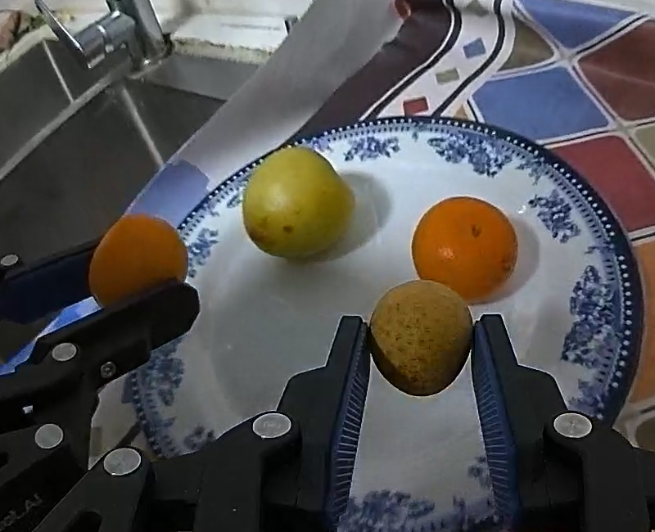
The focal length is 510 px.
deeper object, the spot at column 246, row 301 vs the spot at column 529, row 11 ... the spot at column 529, row 11
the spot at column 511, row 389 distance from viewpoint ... 8.8 cm
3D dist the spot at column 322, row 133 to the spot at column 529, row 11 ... 15.3 cm
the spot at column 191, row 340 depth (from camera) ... 21.9 cm
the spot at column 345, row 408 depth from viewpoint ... 9.1 cm
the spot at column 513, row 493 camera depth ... 7.0 cm
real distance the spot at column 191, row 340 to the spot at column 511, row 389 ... 16.1 cm
